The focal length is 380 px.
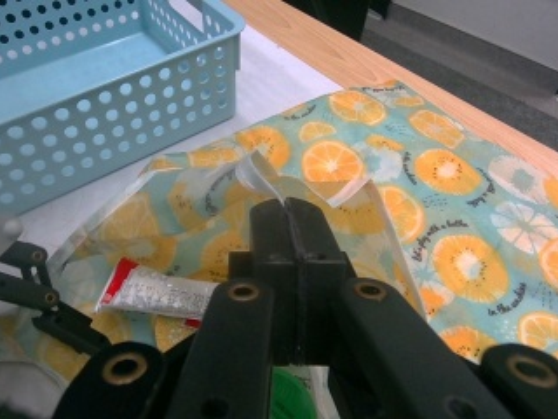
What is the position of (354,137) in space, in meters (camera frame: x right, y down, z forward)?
(0.061, -0.059, 0.315)

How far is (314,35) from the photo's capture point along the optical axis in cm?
46.1

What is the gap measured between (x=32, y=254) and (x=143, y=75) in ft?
0.440

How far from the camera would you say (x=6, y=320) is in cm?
21.2

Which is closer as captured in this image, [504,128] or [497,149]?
[497,149]

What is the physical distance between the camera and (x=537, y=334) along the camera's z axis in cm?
22.6

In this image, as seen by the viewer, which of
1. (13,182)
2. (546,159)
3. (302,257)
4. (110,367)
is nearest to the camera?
(110,367)

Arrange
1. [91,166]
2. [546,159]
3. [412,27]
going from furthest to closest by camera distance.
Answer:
[412,27]
[546,159]
[91,166]

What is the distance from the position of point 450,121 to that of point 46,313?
1.106ft

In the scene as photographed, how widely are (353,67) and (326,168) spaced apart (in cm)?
17.8

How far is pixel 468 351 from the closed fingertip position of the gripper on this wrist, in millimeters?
165

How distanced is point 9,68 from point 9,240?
0.331 metres

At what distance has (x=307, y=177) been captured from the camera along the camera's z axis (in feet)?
0.939

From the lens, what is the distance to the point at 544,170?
33.4 cm

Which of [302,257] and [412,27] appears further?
[412,27]

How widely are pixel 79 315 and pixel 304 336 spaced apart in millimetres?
164

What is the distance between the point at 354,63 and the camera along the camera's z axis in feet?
1.393

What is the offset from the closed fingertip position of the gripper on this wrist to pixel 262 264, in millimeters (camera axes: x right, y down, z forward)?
(-3, 3, -31)

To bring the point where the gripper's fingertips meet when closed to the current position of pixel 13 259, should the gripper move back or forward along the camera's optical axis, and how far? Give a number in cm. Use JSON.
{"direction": "forward", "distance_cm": 6.0}

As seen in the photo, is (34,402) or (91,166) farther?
(91,166)

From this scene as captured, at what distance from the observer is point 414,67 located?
1.533m

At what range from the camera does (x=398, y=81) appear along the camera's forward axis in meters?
0.398

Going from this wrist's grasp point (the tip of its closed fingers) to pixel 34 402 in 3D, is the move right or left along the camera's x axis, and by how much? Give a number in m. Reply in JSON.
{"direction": "left", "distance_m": 0.134}

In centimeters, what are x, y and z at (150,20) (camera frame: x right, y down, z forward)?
(-14.0, -20.7, 40.2)

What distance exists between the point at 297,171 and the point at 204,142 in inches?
3.29

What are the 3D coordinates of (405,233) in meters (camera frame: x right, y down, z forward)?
(0.085, 0.016, 0.265)

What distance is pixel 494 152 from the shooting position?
12.31 inches
